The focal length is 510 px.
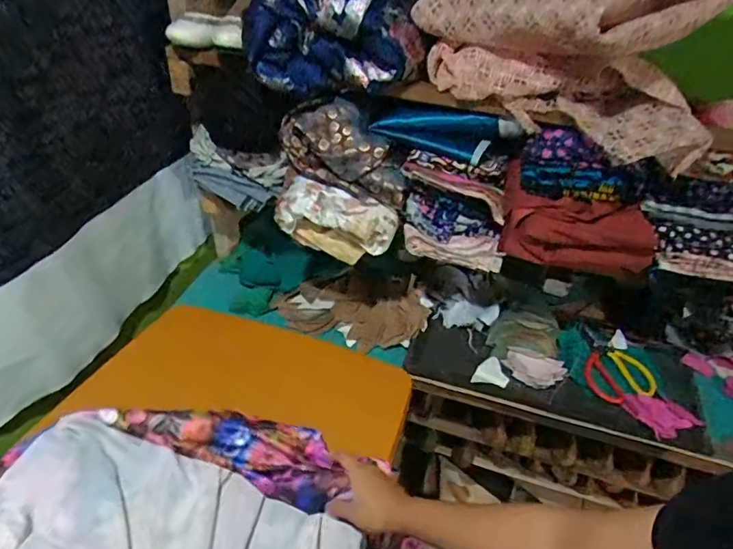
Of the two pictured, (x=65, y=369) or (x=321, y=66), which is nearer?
(x=321, y=66)

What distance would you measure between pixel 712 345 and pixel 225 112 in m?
1.069

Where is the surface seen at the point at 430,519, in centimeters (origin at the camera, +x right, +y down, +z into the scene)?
(6.4, 24.8, 51.0)

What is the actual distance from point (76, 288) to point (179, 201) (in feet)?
1.079

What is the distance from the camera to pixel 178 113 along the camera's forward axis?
1.008 metres

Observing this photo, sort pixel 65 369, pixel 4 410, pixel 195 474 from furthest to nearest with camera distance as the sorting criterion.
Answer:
pixel 65 369 → pixel 4 410 → pixel 195 474

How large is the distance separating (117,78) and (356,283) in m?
0.603

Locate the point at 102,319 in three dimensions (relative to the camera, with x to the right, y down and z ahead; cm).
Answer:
(-50.7, 8.7, 97.1)

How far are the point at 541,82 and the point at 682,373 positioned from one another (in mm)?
668

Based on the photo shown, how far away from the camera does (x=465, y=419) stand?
1099 millimetres

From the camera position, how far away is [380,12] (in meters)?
0.739

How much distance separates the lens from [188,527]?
60.6 centimetres

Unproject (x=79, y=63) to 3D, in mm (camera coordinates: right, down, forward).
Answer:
(-466, -343, 823)

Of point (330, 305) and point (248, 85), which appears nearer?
point (248, 85)

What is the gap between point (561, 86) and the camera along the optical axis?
0.728 m

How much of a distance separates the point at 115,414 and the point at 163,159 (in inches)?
21.83

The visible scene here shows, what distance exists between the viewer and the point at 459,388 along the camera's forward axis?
955 millimetres

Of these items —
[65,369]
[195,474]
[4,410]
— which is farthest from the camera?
[65,369]

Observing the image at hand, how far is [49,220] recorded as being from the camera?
80.2 centimetres

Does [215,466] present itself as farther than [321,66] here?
No

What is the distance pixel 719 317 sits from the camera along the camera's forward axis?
1.039m

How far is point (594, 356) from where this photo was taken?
97.8 cm

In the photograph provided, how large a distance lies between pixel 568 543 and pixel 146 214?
36.09 inches
